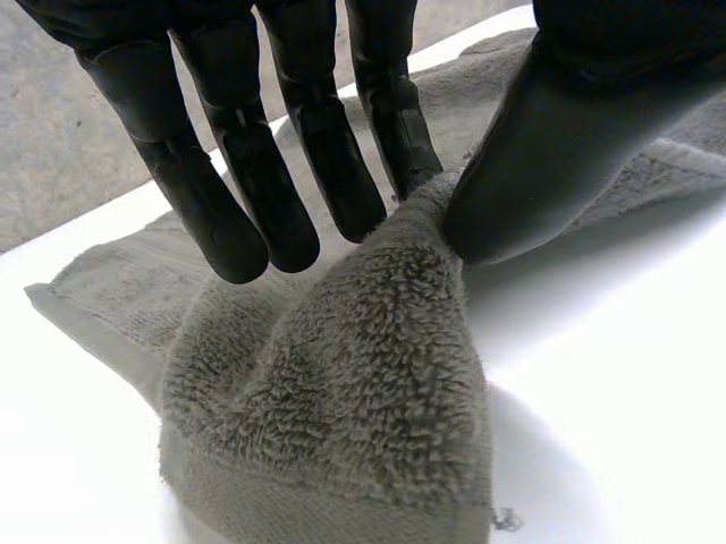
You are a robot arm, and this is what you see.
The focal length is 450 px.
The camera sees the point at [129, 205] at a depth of 55.1 cm.
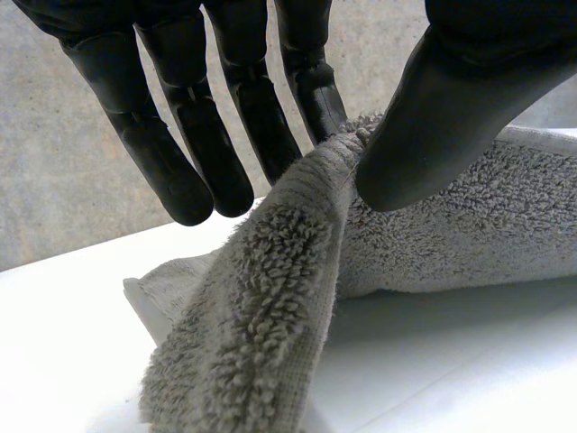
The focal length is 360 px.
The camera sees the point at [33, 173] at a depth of 54.5 cm.
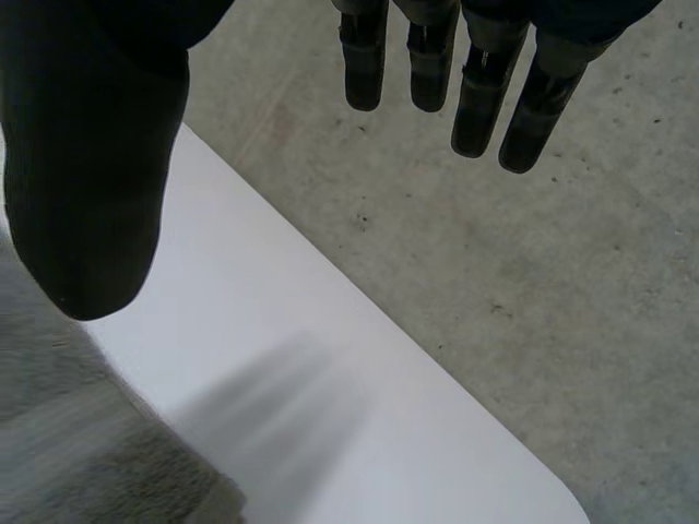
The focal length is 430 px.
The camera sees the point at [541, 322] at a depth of 51.4 cm.
